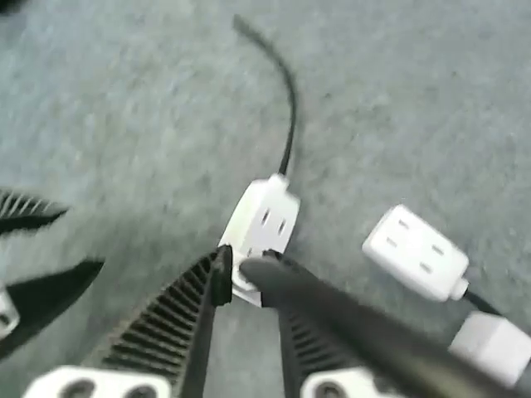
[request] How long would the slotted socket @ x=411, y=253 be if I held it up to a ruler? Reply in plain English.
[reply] Roughly 57 millimeters at its longest.
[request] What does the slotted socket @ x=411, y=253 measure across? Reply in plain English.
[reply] Close to 34 millimeters.
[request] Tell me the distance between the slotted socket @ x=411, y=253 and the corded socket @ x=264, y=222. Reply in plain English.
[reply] That's roughly 80 millimeters.
